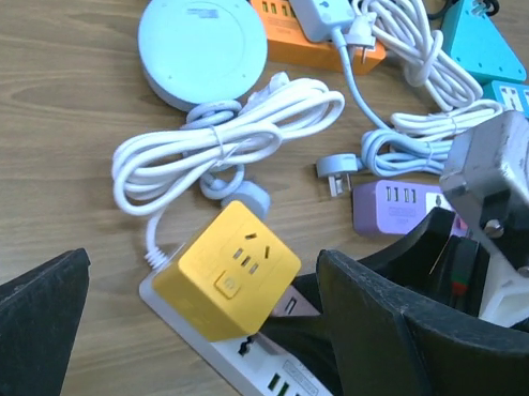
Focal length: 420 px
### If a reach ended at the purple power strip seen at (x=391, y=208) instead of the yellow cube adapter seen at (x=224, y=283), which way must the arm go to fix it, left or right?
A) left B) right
A

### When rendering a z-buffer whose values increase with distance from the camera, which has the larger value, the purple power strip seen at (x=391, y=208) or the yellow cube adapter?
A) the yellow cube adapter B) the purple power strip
B

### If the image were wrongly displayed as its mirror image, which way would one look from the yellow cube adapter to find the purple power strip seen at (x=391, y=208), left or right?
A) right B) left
B

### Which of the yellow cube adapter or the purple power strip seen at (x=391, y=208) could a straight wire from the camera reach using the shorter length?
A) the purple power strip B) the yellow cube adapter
B

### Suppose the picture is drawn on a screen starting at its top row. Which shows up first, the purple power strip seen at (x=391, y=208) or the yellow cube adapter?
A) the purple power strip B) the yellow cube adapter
A

